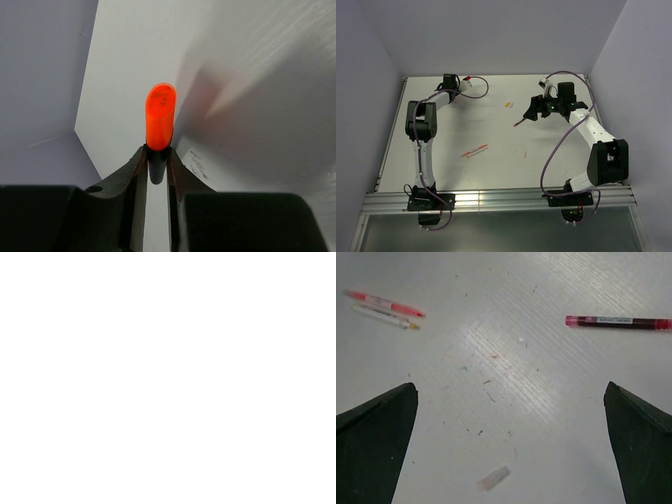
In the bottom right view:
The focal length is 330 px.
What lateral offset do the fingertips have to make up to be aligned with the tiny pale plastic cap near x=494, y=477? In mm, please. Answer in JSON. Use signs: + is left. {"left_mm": 20}
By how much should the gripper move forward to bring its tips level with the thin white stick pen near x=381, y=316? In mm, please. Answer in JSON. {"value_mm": 211}
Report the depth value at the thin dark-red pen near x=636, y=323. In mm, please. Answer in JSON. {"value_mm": 273}
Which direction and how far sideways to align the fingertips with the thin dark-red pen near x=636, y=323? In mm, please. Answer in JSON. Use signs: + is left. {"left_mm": -100}
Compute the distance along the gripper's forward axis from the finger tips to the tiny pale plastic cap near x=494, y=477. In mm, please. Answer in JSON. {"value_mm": 32}
